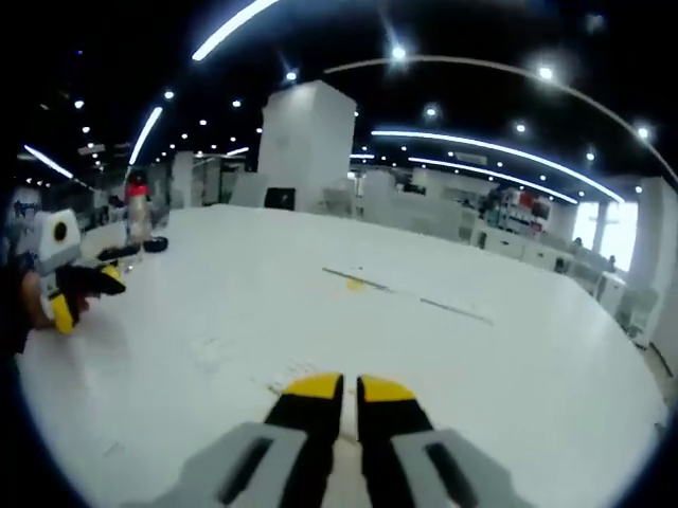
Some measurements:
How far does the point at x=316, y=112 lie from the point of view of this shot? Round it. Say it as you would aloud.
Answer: two hundred forty-five centimetres
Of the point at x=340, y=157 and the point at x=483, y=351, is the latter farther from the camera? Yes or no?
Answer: no
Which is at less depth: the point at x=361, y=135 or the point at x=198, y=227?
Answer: the point at x=198, y=227
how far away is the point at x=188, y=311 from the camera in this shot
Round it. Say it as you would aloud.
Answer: twenty-two centimetres
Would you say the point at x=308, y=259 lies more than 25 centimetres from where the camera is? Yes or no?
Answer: yes
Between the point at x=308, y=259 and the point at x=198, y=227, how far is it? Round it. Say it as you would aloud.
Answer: fifty-three centimetres
